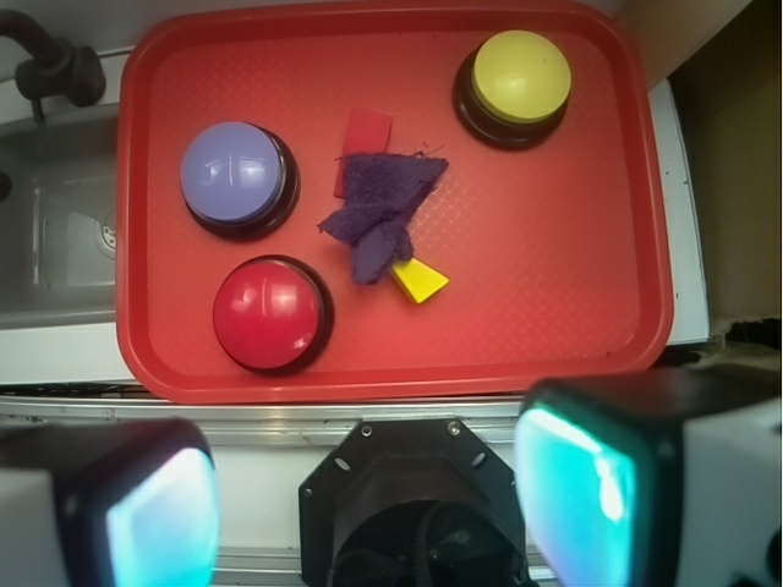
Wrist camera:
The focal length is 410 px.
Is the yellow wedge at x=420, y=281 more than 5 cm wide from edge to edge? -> No.
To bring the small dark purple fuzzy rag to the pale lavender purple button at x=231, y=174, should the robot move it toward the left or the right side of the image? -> Left.
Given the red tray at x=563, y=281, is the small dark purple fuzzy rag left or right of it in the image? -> Left.
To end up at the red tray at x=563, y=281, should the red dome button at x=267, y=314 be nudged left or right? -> Right.
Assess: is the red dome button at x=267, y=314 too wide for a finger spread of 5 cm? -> Yes.
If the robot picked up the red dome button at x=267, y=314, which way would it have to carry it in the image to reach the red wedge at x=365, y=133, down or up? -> Up.
